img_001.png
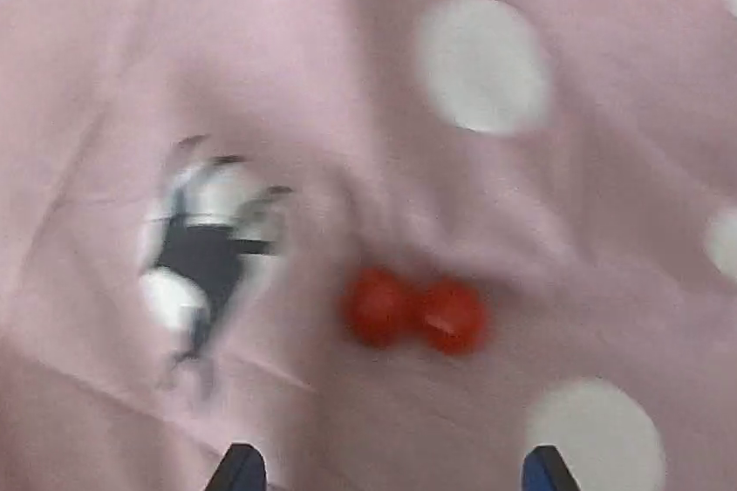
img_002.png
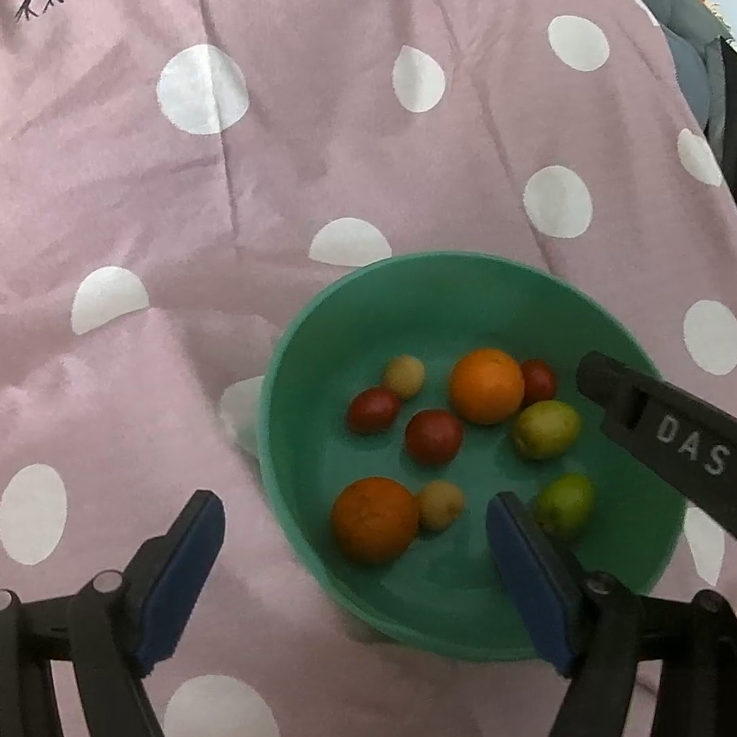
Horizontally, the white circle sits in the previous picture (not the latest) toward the right.
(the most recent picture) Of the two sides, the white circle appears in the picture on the left.
